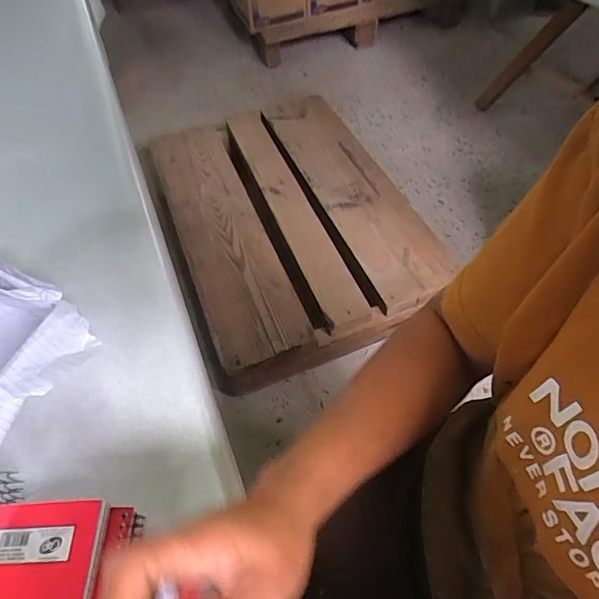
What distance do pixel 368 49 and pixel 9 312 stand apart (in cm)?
228.9

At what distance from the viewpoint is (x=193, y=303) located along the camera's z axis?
3.918ft

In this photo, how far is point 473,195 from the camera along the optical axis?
1.635m

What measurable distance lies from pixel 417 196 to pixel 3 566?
5.216 feet

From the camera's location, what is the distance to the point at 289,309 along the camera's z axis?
46.21 inches

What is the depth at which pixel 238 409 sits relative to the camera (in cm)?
119.7

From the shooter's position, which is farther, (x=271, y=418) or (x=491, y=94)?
(x=491, y=94)

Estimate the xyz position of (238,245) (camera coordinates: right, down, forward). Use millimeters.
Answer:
(-182, -160, 1318)

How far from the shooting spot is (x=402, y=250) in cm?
127.3

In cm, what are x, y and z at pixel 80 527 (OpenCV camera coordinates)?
(-13.8, 14.4, 28.3)

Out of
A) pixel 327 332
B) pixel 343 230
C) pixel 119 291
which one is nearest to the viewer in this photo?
pixel 119 291

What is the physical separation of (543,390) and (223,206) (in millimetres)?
1267

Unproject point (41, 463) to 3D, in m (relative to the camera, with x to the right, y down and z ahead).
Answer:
(-0.197, 0.125, 0.340)

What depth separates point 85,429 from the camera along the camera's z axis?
0.355 m

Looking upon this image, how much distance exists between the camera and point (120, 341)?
40.4cm

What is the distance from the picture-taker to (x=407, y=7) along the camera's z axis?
7.258 ft

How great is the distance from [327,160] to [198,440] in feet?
4.241

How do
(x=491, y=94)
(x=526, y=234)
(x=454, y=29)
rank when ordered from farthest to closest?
(x=454, y=29)
(x=491, y=94)
(x=526, y=234)

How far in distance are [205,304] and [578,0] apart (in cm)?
151.3

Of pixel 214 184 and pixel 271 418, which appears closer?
pixel 271 418

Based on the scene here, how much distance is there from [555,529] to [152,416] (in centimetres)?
28.2

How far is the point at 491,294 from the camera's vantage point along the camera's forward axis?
11.65 inches

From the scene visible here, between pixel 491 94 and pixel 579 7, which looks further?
pixel 491 94
